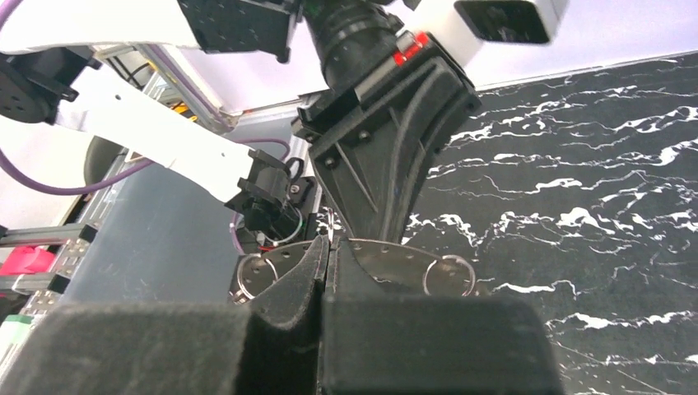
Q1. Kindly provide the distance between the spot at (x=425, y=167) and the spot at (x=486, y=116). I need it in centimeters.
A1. 40.4 cm

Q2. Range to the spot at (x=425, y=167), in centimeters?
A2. 21.5 cm

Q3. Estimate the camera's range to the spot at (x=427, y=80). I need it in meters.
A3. 0.182 m

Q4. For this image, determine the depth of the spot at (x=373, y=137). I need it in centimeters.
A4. 21.3 cm

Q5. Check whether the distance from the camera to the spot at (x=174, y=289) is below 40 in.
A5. Yes

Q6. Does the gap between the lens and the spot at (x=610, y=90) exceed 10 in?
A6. Yes

